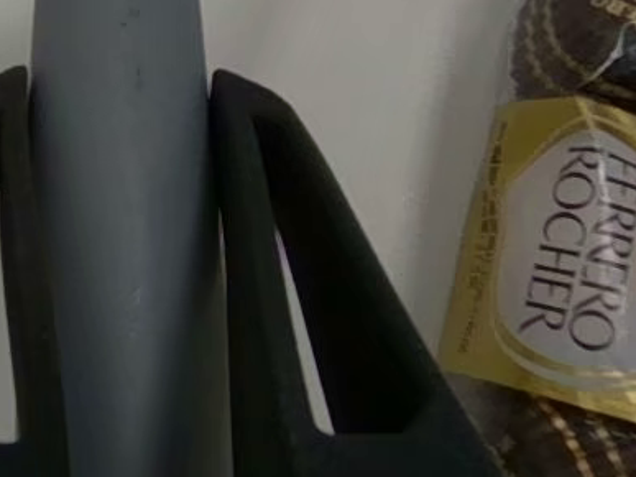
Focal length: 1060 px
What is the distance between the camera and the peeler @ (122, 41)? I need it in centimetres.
11.8 centimetres
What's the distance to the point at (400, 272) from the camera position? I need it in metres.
0.196 metres
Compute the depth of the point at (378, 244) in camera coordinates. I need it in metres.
0.197 metres
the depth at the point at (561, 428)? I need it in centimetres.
15.9 centimetres
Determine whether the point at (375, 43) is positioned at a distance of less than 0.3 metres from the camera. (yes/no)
yes
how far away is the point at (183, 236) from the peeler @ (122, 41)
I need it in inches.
0.9 inches
